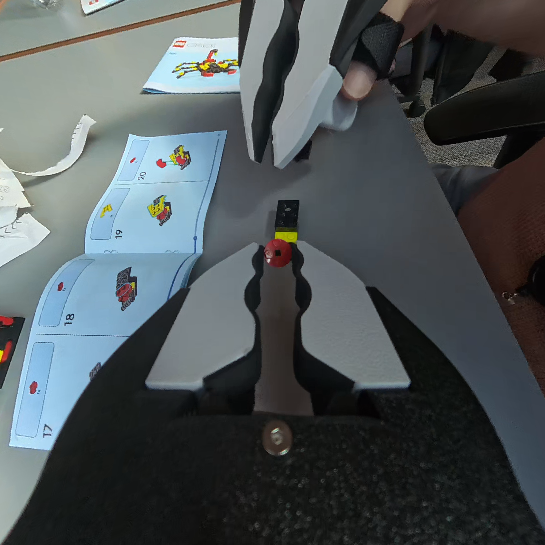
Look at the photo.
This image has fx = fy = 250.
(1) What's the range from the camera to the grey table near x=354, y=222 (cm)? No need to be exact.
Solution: 19 cm
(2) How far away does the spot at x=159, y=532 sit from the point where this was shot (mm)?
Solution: 41 mm
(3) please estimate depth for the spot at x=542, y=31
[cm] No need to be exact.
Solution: 17 cm
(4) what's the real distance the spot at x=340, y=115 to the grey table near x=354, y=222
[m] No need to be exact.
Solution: 0.07 m
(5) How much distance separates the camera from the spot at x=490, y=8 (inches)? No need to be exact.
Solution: 7 in
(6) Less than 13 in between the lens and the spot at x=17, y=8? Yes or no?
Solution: No
